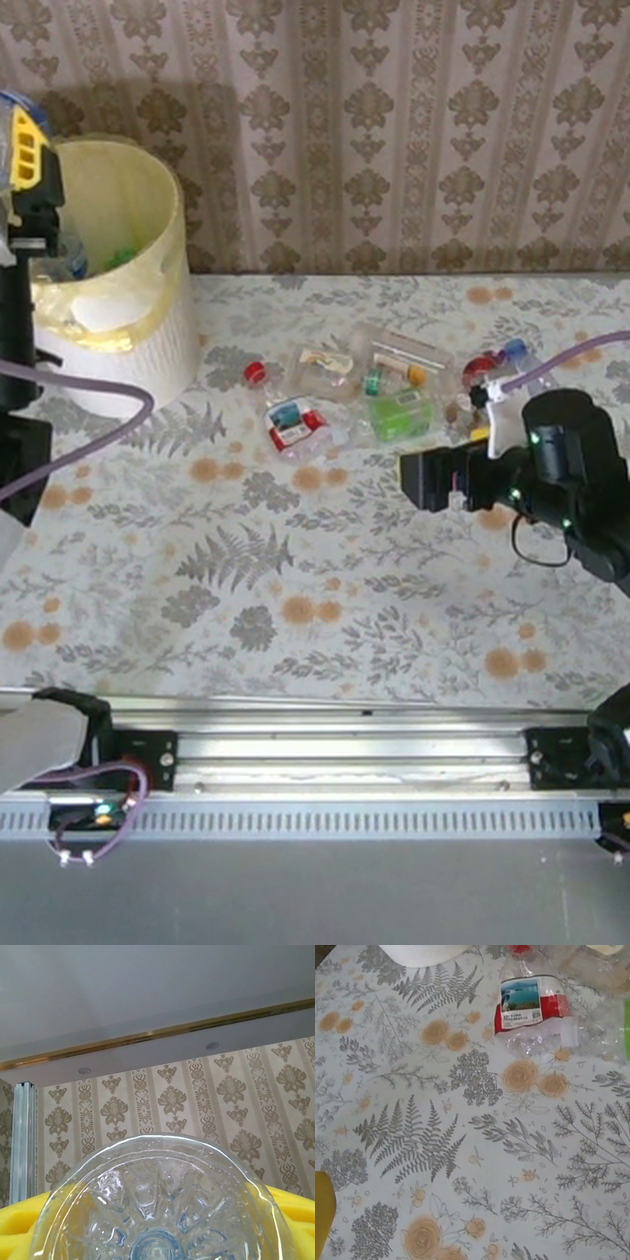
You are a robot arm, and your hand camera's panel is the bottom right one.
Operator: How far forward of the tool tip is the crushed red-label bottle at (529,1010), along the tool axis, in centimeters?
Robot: Approximately 32.3 centimeters
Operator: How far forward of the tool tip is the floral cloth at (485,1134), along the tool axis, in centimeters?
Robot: Approximately 24.1 centimeters
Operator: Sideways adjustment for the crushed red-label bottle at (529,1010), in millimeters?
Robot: Right by 26 millimeters
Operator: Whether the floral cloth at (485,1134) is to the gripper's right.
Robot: No
